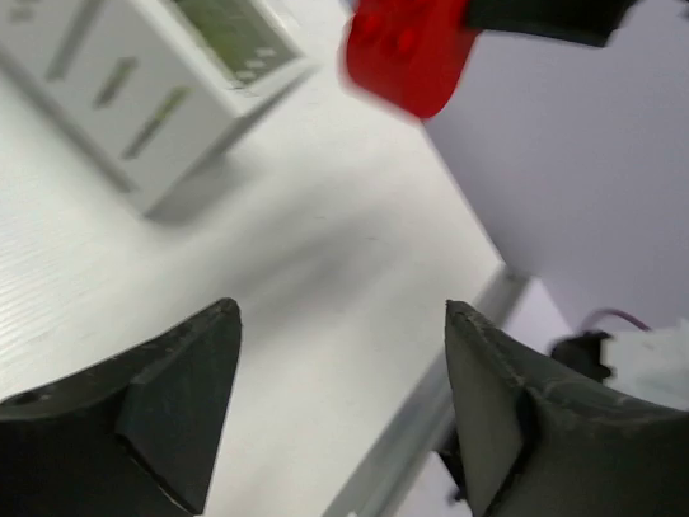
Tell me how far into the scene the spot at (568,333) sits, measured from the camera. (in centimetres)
The spot at (568,333) sits about 76.1cm away.
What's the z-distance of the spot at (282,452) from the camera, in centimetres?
Approximately 36.1cm.
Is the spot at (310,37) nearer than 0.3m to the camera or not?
no
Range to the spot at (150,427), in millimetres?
Looks like 89mm.
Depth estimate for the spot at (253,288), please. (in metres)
That's 0.398m.
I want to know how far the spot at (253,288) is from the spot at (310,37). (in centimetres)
Straight line: 34.7cm.
